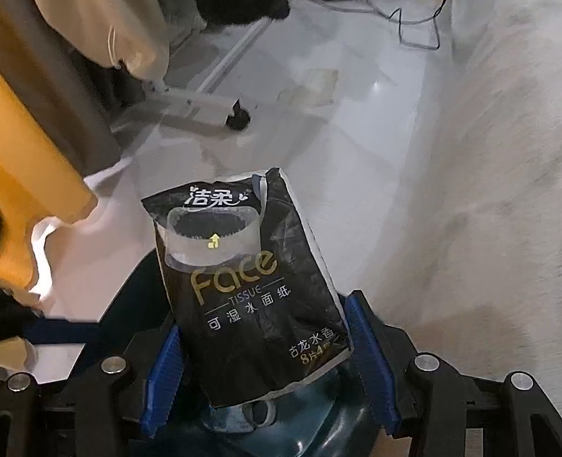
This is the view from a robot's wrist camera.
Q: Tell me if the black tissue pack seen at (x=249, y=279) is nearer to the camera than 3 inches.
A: no
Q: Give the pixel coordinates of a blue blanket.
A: This image doesn't seem to have a blue blanket in it.
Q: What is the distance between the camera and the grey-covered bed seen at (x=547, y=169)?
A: 5.1 inches
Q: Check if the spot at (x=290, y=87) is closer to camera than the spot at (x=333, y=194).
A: no
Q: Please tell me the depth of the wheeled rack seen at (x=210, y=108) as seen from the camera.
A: 26.0 inches
